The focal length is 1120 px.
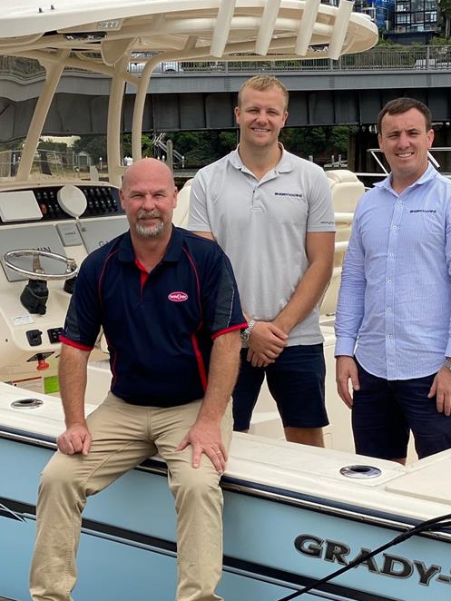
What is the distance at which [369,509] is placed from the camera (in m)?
3.52

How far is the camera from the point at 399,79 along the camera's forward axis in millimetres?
38534

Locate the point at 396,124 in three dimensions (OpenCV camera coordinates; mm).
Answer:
(584, -601, 3825)

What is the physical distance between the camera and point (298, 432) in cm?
430

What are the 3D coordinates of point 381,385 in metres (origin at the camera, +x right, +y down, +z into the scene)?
(0.56, 0.30, 3.99)

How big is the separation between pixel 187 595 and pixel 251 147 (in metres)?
1.58

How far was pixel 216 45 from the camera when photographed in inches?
196

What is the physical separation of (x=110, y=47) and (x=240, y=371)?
7.54 ft

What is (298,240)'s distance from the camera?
412 centimetres

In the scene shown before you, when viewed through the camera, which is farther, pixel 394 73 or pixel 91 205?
pixel 394 73

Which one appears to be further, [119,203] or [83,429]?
[119,203]

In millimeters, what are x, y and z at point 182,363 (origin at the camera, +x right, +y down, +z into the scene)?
(-140, 208, 3716)

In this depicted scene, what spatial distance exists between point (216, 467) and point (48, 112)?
301 centimetres

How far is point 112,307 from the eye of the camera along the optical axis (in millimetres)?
3703

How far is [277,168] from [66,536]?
1.49 meters

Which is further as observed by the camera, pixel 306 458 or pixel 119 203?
pixel 119 203

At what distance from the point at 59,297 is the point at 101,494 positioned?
5.66 feet

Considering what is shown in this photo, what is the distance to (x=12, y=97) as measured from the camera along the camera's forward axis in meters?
5.90

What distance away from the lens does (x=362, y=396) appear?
13.3 ft

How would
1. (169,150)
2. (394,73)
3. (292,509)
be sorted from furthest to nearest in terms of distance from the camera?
(394,73) → (169,150) → (292,509)

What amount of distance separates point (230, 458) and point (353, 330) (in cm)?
65

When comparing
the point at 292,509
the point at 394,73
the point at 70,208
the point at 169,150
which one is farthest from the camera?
the point at 394,73

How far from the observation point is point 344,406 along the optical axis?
5.79m
